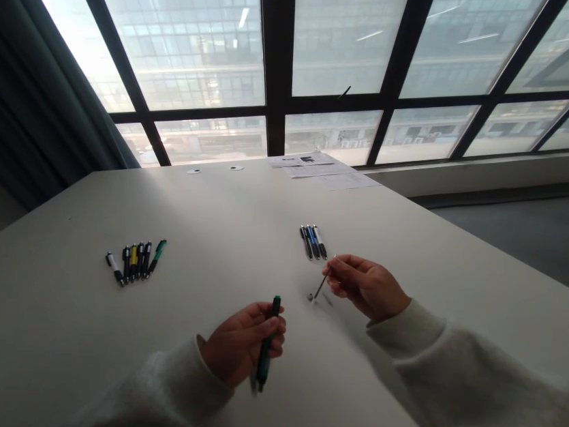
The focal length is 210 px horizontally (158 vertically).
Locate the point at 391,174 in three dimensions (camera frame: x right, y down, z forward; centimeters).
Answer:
(88.4, -43.8, 188.1)

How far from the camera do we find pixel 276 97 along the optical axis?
1.26m

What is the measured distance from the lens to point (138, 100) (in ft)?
3.68

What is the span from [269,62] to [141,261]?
1445 mm

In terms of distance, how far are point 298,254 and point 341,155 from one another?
1623 millimetres

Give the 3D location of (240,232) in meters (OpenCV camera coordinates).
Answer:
(-0.117, 0.065, 0.550)

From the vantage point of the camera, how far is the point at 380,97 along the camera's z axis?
1483 mm

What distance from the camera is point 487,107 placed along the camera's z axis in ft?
5.92

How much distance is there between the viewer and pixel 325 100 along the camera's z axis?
4.578 ft

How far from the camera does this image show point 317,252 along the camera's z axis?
485mm

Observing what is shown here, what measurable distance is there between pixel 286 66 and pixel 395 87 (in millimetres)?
769

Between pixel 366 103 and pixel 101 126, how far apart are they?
1663 millimetres

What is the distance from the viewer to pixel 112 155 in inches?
44.18

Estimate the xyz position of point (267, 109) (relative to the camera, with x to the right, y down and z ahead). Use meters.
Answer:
(-0.110, -0.878, 1.327)

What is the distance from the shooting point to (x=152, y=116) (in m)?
1.21

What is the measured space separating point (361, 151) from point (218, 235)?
5.491 ft

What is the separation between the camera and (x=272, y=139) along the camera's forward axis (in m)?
1.47
